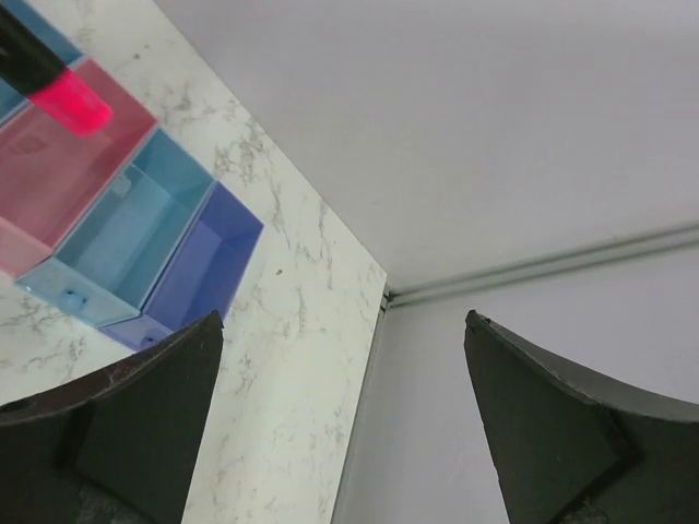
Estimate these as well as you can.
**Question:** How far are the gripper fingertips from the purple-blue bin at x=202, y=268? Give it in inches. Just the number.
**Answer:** 14.5

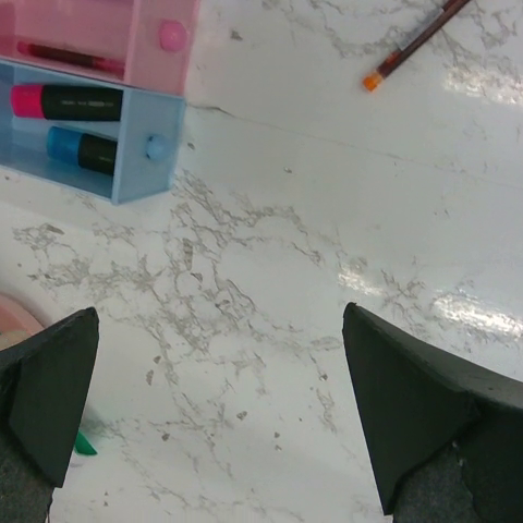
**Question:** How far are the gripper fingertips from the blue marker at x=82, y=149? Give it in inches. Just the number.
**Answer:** 9.9

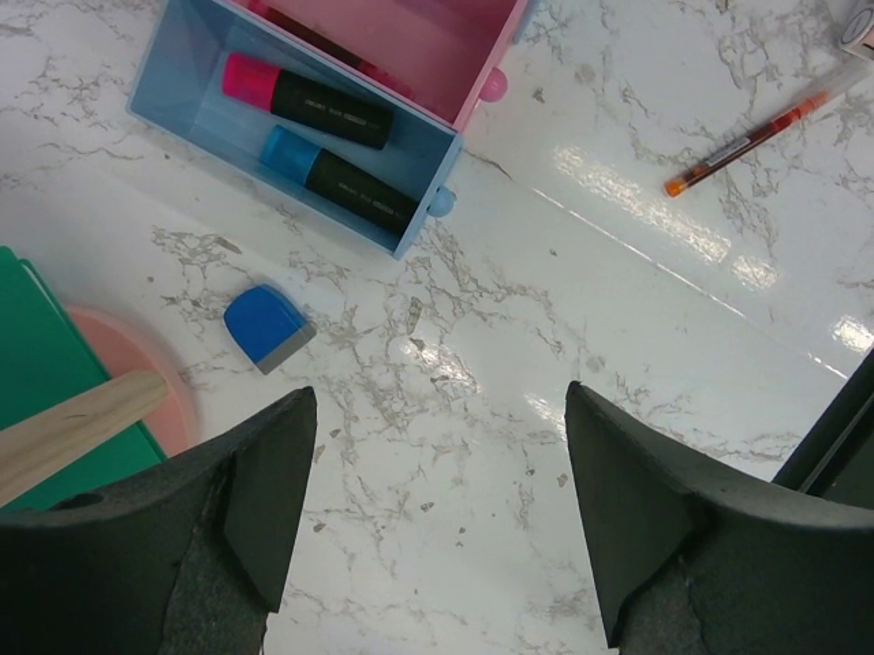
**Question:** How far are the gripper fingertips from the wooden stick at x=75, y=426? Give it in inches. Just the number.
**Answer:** 9.0

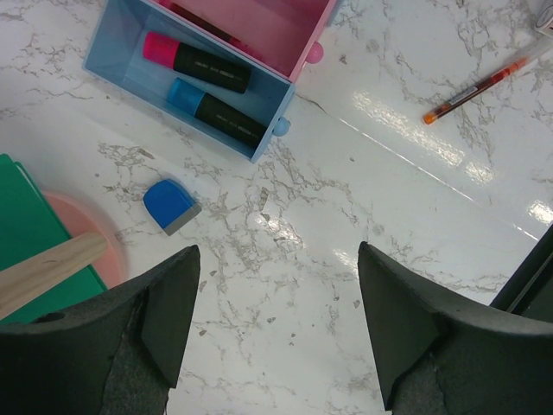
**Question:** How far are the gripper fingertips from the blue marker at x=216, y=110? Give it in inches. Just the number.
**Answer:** 9.1

